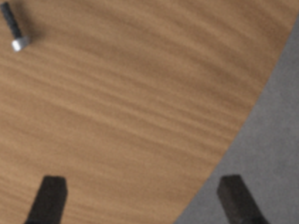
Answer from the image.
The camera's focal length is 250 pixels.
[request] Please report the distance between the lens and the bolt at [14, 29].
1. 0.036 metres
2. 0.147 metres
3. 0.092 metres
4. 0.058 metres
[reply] 2
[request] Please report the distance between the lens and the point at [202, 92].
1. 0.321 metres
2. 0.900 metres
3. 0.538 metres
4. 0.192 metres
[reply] 4
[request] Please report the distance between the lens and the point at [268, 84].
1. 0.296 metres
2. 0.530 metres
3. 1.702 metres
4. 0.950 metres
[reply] 4
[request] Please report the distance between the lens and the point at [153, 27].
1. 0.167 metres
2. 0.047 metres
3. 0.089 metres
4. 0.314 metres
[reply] 1
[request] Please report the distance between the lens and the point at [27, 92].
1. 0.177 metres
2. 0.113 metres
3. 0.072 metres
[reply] 1
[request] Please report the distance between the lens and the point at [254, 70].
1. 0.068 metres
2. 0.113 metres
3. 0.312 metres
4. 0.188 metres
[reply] 4
